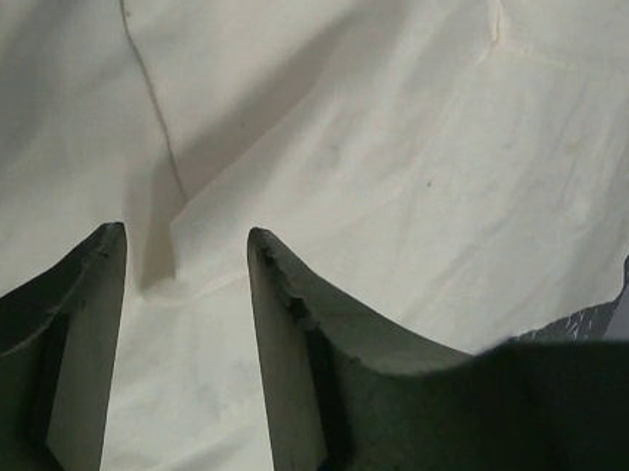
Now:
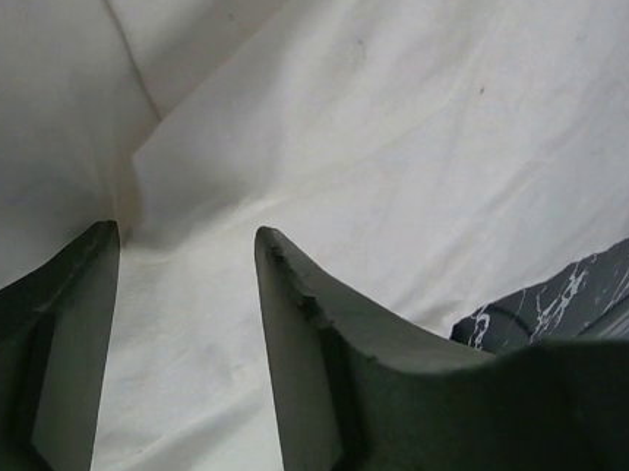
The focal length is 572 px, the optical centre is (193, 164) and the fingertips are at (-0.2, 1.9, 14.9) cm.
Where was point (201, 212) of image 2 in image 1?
[210, 268]
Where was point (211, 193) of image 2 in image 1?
[219, 254]
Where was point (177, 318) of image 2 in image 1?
[185, 357]
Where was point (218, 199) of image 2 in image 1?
[224, 259]
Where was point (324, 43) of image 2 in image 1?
[308, 148]
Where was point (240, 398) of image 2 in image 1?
[225, 436]
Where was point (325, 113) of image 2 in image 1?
[306, 199]
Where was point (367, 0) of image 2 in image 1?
[339, 117]
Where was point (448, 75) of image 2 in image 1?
[398, 174]
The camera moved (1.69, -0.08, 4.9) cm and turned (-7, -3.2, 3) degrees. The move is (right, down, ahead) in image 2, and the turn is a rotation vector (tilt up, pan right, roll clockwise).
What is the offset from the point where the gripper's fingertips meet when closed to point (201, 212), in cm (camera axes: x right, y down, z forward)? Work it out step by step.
In image 1: (210, 268)
Lens distortion: small
Without the rotation = (210, 268) rotated by (7, 3.2, -3) degrees = (245, 195)
Disparity in x = 245 - 201 = 44 px
Pixels from centre = 245 - 193 = 52 px
Depth = (focal length * move right - pixels from centre * move ahead) / disparity = (572 * 1.69 - 52 * 4.9) / 44 = (966.68 - 254.8) / 44 = 711.88 / 44 = 16.2 cm
Right of the camera = (x - centre x) * depth / focal length = (201 - 193) * 16.2 / 572 = 0.2 cm
Down from the camera = (y - centre y) * depth / focal length = (212 - 164) * 16.2 / 572 = 1.4 cm
Offset = (right, down, depth) - fingertips = (0.2, 1.4, 16.2) - (-0.2, 1.9, 14.9) = (0.4, -0.5, 1.3) cm
Between the fingers? maybe
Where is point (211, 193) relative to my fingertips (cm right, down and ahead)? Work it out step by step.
In image 1: (219, 254)
Lens distortion: small
Without the rotation = (219, 254) rotated by (7, 3.2, -3) degrees = (253, 181)
Disparity in x = 253 - 211 = 42 px
Pixels from centre = 253 - 193 = 60 px
Depth = (focal length * move right - pixels from centre * move ahead) / disparity = (572 * 1.69 - 60 * 4.9) / 42 = (966.68 - 294) / 42 = 672.68 / 42 = 16.0 cm
Right of the camera = (x - centre x) * depth / focal length = (211 - 193) * 16.0 / 572 = 0.5 cm
Down from the camera = (y - centre y) * depth / focal length = (193 - 164) * 16.0 / 572 = 0.8 cm
Offset = (right, down, depth) - fingertips = (0.5, 0.8, 16.0) - (-0.2, 1.9, 14.9) = (0.7, -1.1, 1.1) cm
Between the fingers? no
